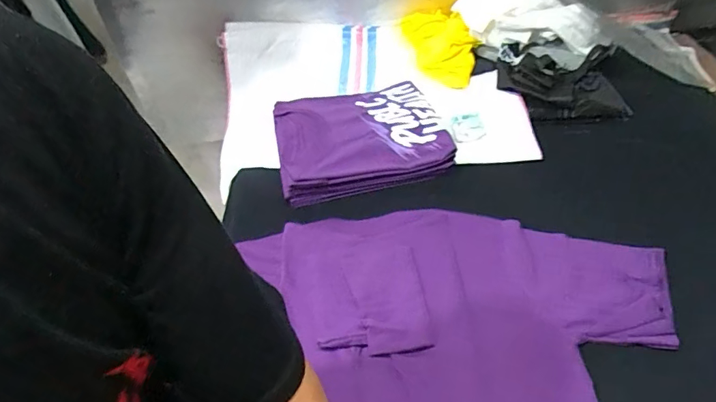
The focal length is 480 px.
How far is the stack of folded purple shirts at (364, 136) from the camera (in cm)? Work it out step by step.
Edge pixels: (279, 175), (456, 146)
True size ≈ 36.3 cm
Size in pixels = √((456 − 279)² + (175 − 146)²) = 179 px
Distance = focal length × true size ÷ size in pixels = 480 × 36.3 ÷ 179 = 97.3 cm
